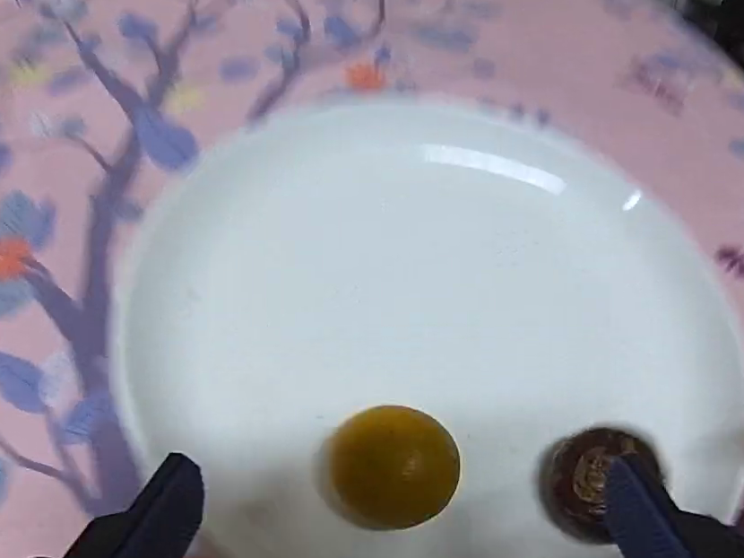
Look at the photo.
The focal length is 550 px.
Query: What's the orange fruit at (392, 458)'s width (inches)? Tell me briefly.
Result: 1.6 inches
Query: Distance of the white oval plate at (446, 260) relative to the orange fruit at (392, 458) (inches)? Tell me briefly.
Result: About 4.5 inches.
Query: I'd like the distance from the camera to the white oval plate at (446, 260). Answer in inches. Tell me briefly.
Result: About 9.7 inches from the camera.
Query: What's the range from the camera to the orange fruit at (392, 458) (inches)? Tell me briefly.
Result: Roughly 6.1 inches.
